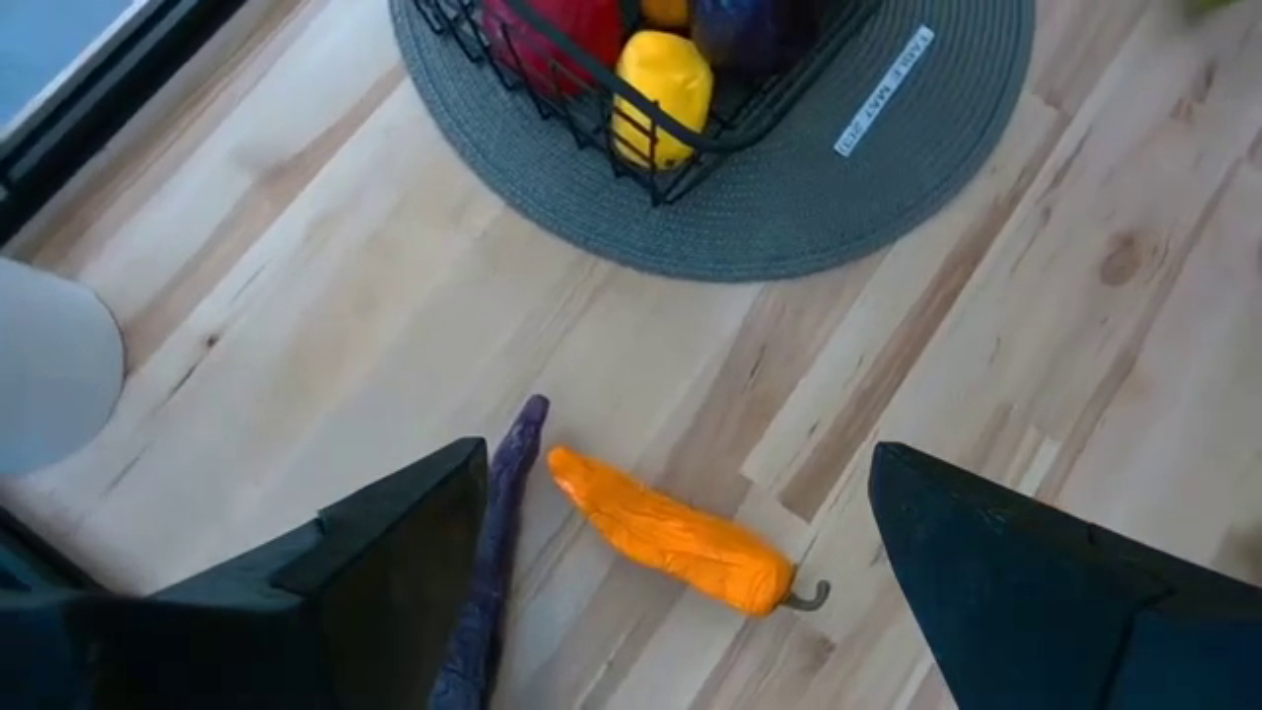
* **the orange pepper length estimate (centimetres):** 14.5
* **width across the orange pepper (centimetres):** 3.2
